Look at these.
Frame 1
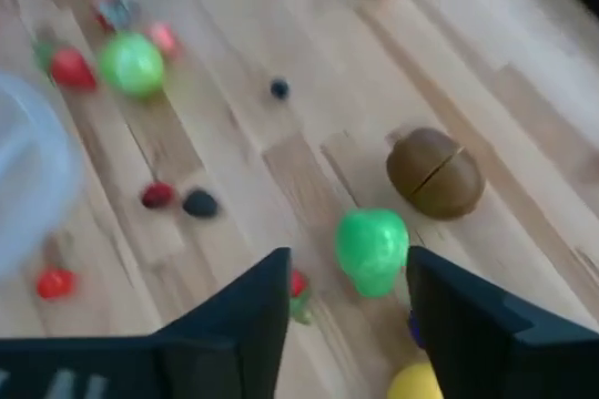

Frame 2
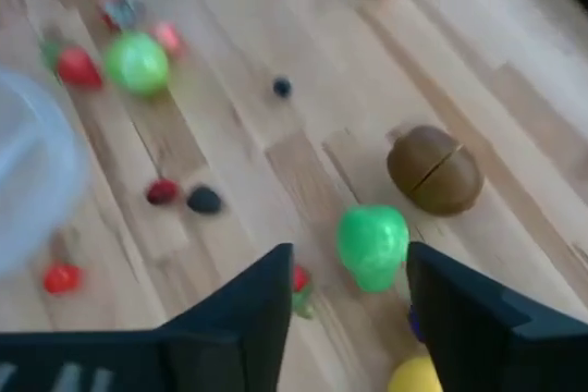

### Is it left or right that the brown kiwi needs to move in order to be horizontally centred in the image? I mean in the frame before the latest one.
left

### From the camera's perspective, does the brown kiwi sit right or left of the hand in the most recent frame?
right

